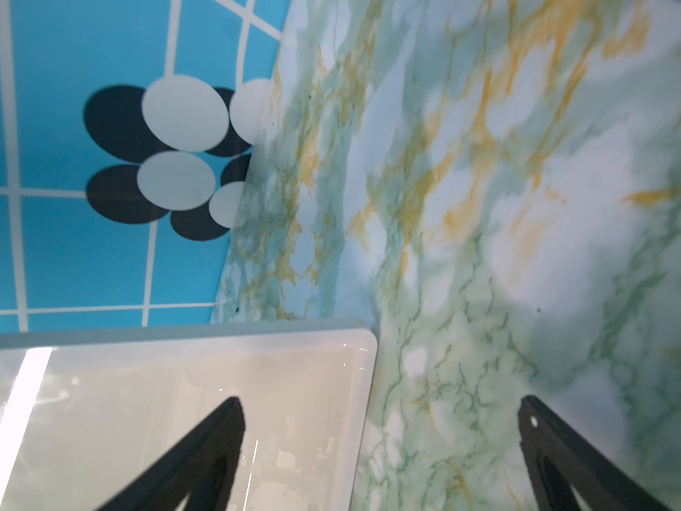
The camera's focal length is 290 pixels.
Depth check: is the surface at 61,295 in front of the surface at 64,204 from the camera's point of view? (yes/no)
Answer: no
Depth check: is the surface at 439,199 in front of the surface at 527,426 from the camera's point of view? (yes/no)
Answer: no
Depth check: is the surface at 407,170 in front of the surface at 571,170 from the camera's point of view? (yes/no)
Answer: no
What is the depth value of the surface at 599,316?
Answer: approx. 79mm
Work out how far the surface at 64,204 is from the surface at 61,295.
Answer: approx. 98mm
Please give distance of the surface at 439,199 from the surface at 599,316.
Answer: approx. 68mm
